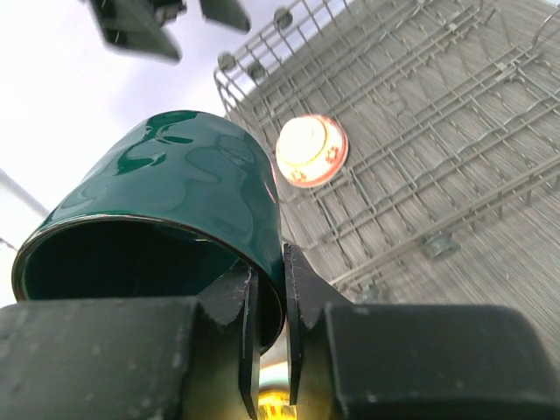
A gripper closing on the small red-and-white patterned bowl needs an opening of about 10 centimetres.
Checking the small red-and-white patterned bowl against the dark green mug, the one with less depth is the dark green mug.
